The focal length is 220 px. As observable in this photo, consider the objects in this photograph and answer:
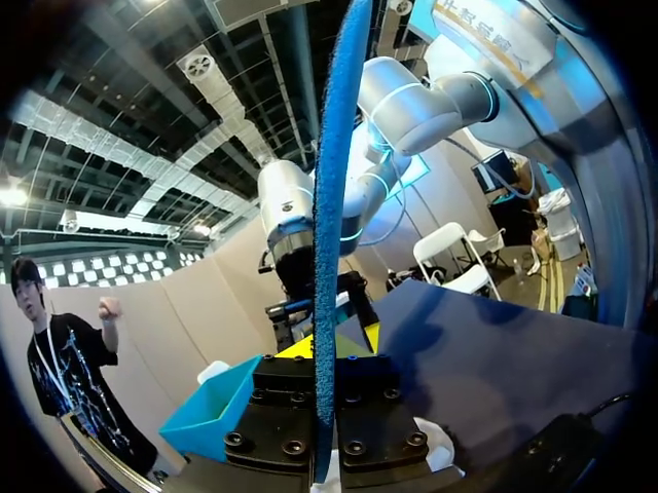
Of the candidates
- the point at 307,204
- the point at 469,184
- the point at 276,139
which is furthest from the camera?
the point at 276,139

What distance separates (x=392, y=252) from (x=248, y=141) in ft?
15.709

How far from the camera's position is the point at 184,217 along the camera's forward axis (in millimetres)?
6165

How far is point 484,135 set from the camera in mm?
376

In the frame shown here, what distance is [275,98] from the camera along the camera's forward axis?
4.406 meters

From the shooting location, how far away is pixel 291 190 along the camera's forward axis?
0.347 meters

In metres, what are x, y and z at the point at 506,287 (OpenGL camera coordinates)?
(1.528, -0.301, -1.366)

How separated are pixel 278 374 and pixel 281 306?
207mm

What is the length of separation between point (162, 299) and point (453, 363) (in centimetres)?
267.1

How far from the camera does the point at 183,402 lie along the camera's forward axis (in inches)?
52.98

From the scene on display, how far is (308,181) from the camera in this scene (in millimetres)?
398

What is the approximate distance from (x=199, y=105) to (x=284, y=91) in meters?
2.102

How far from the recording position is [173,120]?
10.262ft

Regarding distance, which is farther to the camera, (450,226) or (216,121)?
(216,121)

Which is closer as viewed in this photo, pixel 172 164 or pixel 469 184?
pixel 469 184

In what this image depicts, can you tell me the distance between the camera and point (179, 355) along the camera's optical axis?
171.3cm

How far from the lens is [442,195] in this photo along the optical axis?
2.035m

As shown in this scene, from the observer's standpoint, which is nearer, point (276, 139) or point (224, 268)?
point (224, 268)

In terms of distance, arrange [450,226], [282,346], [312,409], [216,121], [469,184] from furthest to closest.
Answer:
[216,121] → [469,184] → [450,226] → [282,346] → [312,409]

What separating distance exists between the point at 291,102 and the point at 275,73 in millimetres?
1155

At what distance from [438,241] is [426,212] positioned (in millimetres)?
710

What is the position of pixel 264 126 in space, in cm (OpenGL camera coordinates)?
(-173.2, 348.8, -517.4)

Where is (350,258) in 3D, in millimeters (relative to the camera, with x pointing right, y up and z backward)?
(242, -69, -2263)
